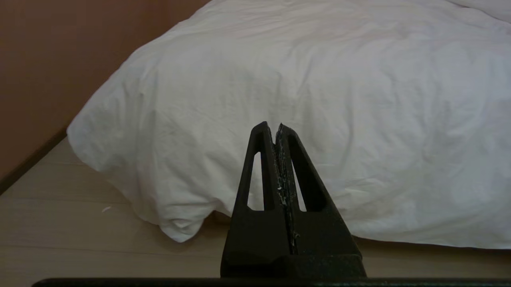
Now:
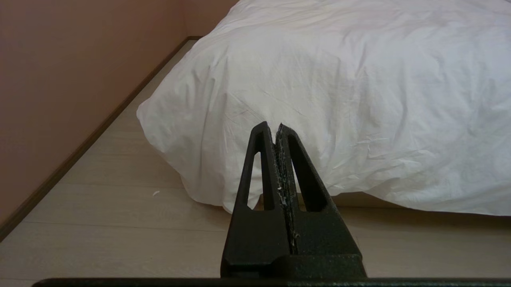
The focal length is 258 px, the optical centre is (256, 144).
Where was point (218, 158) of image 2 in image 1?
[150, 181]
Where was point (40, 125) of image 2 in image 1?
out of view
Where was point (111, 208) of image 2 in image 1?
[54, 227]
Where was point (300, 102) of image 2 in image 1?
[235, 122]
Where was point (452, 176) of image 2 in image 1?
[408, 205]
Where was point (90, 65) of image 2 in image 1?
[45, 69]
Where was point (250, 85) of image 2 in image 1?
[181, 101]
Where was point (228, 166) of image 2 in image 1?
[159, 191]
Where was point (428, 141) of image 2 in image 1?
[377, 169]
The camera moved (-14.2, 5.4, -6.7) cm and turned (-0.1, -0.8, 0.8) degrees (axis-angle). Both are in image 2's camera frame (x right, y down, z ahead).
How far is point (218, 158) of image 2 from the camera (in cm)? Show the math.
In image 1: (150, 181)
Lens distortion: small
Corrected for the turn = (150, 181) rotated by (0.1, 0.8, -0.8) degrees = (155, 182)
Disparity in x = 155 - 218 = -63 px
Pixels from centre = 155 - 256 = -101 px
Depth = (focal length · move right - pixels from centre · move ahead) / disparity = (258 · (-14.2) - (-101) · (-6.7)) / (-63) = (-3663.6 - 676.7) / (-63) = -4340.3 / (-63) = 68.9 cm
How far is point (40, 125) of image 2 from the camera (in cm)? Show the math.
In image 1: out of view, so can't triangulate
Depth ≈ 99.6 cm
